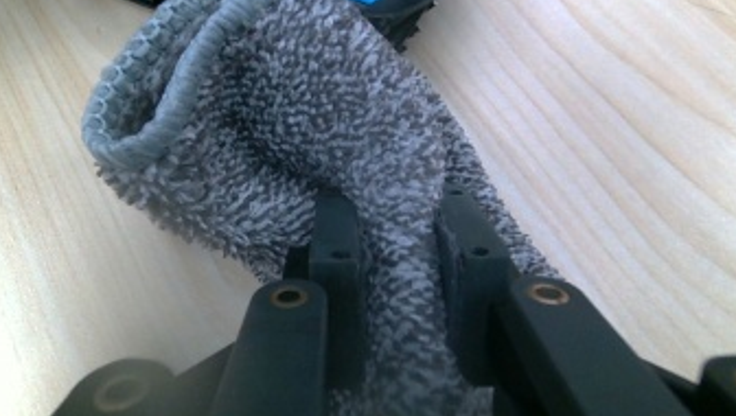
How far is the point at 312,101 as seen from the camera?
0.088 metres

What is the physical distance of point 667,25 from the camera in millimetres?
154

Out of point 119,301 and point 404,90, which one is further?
point 119,301

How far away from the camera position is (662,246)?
0.431 ft

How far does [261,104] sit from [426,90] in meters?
0.032

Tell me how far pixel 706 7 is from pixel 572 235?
0.094 meters

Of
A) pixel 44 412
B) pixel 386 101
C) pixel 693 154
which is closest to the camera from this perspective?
pixel 386 101

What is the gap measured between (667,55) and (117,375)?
0.170 m

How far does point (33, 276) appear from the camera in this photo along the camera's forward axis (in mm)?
127

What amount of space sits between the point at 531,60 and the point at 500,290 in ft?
0.327

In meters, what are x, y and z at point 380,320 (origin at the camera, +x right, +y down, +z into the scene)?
(0.002, 0.019, 0.081)

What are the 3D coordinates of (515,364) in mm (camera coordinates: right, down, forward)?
(20, 21, 66)

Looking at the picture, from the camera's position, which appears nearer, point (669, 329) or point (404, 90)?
point (404, 90)

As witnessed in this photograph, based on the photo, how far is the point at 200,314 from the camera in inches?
4.92

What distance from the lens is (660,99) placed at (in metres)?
0.146

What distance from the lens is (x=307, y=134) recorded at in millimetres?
89

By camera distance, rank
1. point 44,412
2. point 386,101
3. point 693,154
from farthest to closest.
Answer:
point 693,154 → point 44,412 → point 386,101

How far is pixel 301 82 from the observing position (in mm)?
87

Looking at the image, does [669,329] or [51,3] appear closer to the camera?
[669,329]

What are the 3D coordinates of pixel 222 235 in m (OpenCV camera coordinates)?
(-0.028, 0.005, 0.090)

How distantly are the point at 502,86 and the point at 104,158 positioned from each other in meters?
0.113

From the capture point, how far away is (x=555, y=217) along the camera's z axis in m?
0.134

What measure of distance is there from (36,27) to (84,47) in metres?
0.021
